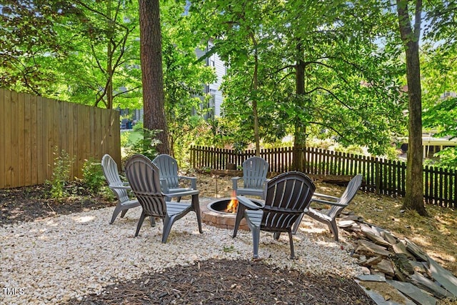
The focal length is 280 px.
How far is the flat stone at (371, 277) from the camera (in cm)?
285.7
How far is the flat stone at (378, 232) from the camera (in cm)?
421.1
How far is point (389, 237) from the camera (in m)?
4.016
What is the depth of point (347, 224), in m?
4.426
